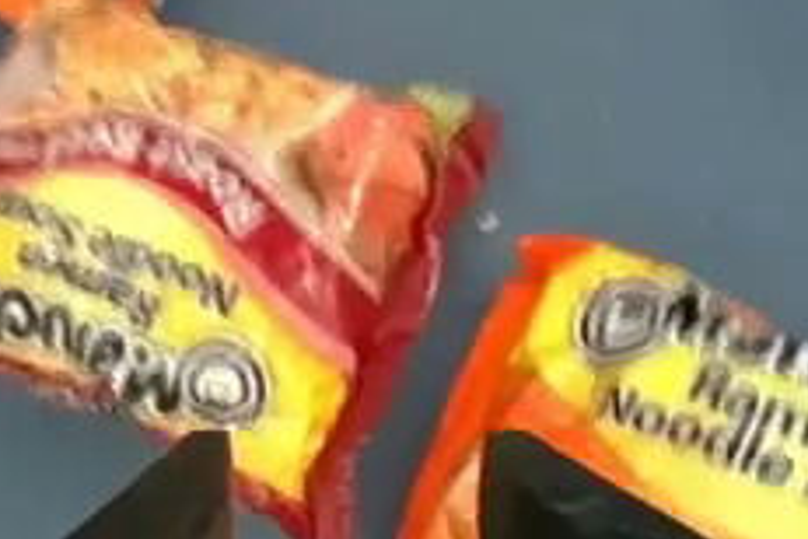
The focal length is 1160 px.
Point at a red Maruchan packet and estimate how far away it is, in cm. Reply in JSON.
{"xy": [166, 250], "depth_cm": 26.4}
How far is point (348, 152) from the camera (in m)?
0.265
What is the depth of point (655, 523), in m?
0.084
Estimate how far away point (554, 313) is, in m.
0.250
